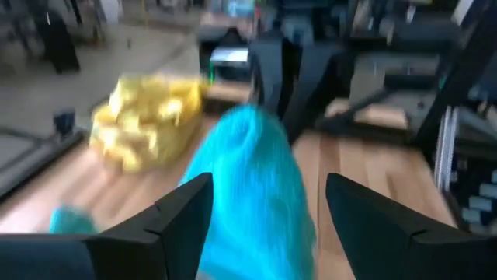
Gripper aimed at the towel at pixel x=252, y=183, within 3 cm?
yep
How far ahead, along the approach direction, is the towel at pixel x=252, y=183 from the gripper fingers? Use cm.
1.9 cm
